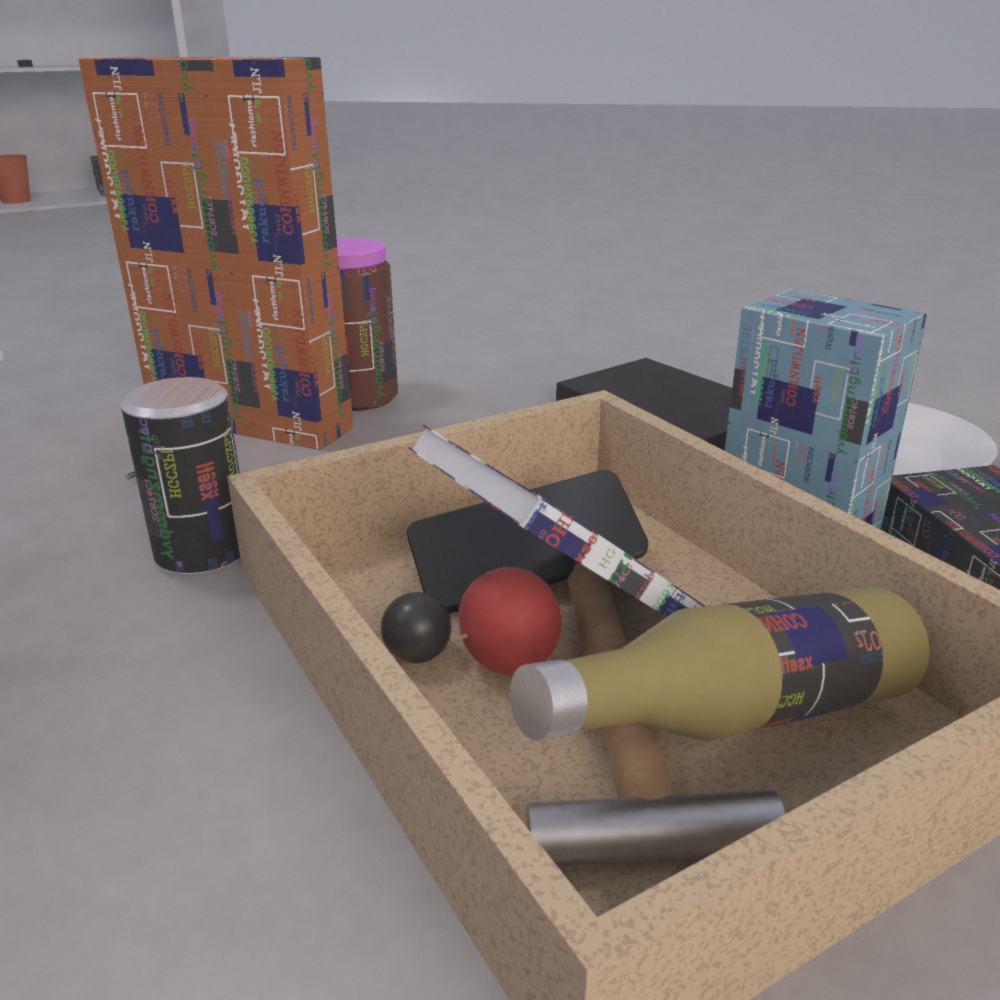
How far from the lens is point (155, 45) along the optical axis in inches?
82.35

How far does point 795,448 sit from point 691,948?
380 mm

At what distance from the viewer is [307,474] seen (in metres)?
0.593

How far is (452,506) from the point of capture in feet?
2.182

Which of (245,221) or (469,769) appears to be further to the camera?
(245,221)

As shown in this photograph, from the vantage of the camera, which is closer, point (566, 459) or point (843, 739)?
point (843, 739)

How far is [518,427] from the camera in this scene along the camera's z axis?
0.667m

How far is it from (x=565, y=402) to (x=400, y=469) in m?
0.145

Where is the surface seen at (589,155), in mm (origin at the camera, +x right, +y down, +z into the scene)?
(267, -1028, 2683)

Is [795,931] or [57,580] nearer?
[795,931]

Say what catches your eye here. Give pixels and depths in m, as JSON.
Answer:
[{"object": "phone", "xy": [504, 543], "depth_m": 0.584}, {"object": "bottle", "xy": [734, 668], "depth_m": 0.386}]

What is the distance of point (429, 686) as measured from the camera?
0.503 m

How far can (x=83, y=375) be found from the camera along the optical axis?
97.7 cm

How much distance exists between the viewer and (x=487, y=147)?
288.9cm

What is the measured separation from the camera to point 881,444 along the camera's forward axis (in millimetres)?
598

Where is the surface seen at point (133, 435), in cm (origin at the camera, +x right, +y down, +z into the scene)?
(-23.2, -4.1, 56.8)

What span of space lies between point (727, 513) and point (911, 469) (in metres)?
0.239

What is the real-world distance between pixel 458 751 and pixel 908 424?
0.619 m
